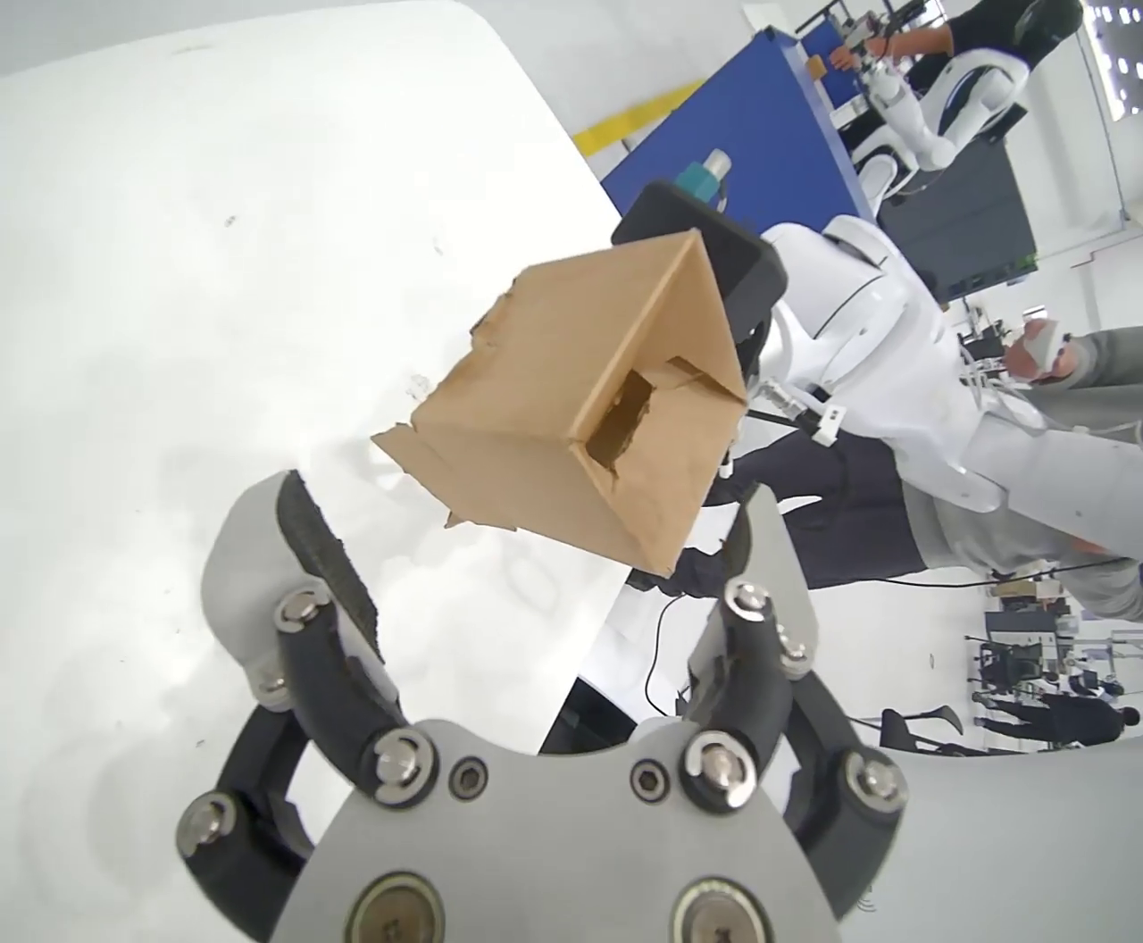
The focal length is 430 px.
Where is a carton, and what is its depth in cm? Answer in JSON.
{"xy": [593, 407], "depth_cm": 10.8}
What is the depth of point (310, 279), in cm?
30.9
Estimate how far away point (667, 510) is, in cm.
14.2
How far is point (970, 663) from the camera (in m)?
4.006
